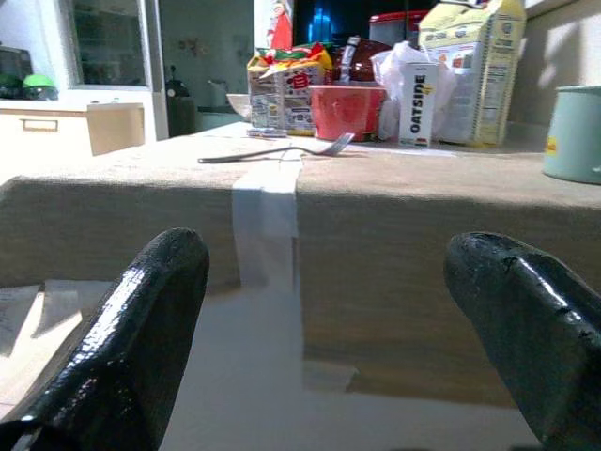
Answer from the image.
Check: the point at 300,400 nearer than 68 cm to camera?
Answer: yes
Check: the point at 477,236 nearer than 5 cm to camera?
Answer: no
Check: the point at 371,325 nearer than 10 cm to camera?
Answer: no
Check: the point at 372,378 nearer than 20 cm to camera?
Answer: no
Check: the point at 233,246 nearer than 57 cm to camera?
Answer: yes
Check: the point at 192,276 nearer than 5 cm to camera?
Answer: no
